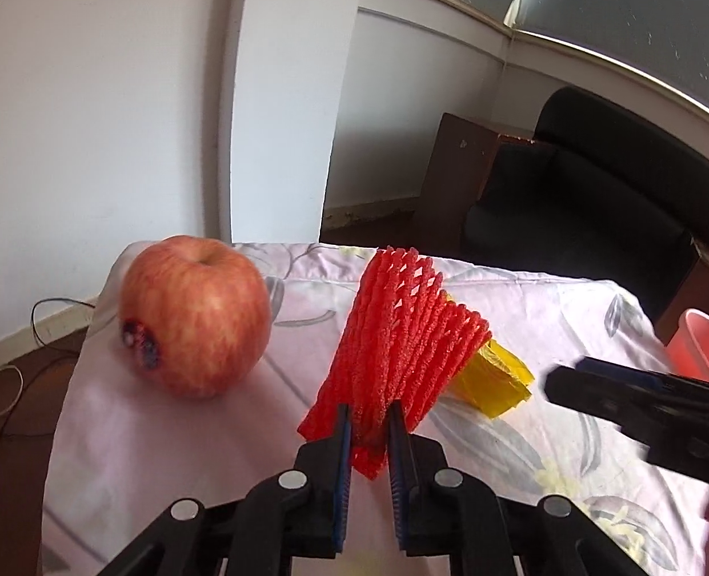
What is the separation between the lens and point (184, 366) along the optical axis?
139mm

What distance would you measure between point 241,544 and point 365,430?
0.211ft

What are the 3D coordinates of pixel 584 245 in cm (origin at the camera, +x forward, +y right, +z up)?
(80.1, 61.4, 13.0)

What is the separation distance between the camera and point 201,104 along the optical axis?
26.81 inches

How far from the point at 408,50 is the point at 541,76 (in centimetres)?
65.4

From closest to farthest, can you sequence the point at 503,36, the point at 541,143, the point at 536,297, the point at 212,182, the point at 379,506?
the point at 379,506 → the point at 536,297 → the point at 212,182 → the point at 541,143 → the point at 503,36

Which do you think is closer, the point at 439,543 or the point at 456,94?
the point at 439,543

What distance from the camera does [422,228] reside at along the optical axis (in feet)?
3.356

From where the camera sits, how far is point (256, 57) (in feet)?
1.950

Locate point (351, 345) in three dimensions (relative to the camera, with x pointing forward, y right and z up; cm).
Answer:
(13.0, -0.1, -2.1)

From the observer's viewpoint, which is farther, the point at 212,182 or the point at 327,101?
the point at 212,182

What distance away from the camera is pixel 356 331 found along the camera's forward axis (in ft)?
0.433

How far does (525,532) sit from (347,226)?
131.8cm

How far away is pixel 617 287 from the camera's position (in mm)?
318

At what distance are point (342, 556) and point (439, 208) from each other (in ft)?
3.058

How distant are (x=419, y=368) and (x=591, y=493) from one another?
0.488ft

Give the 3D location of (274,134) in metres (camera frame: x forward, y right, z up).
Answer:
(0.740, -0.184, 0.355)

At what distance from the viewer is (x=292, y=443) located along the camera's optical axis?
159 millimetres

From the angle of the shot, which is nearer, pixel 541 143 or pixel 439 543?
pixel 439 543

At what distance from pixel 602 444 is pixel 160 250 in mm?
288

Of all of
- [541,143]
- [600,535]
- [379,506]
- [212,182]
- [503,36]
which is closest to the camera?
[600,535]

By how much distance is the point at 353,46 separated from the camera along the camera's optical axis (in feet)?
3.021

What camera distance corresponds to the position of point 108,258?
0.742 meters
